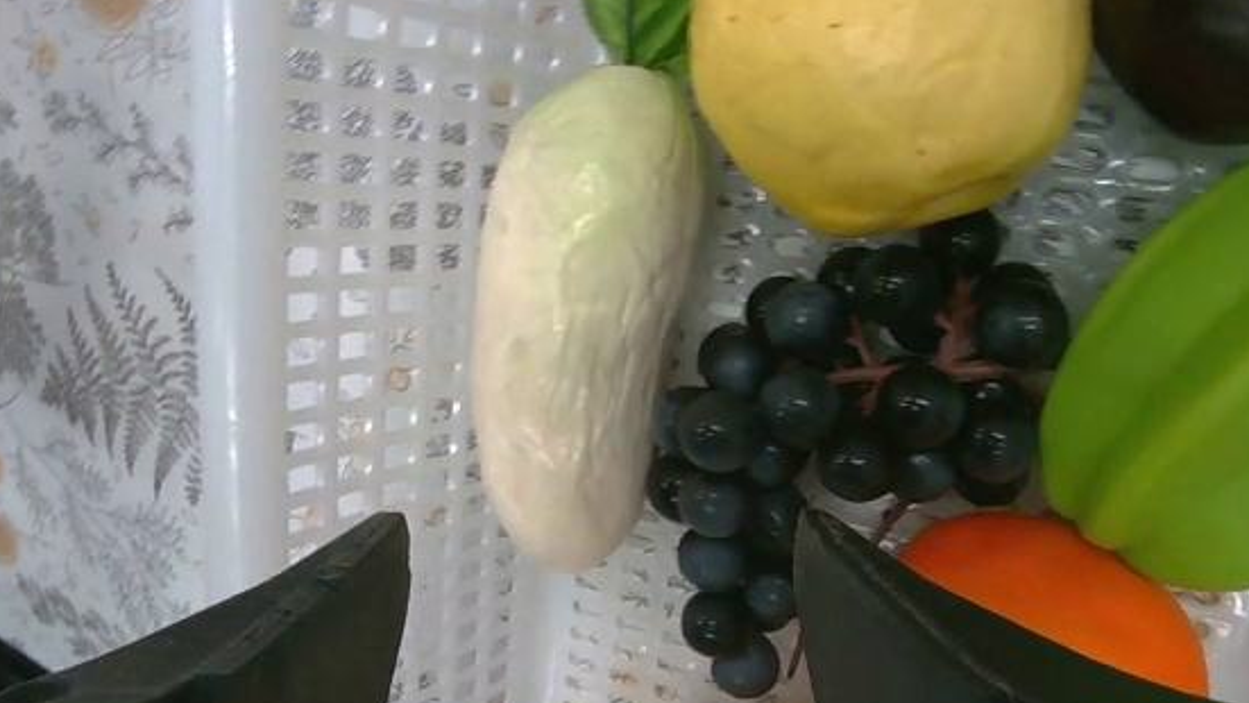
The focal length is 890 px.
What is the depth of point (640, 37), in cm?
20.2
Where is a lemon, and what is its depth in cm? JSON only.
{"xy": [891, 26], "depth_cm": 14.6}
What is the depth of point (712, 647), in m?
0.225
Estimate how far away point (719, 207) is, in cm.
24.3
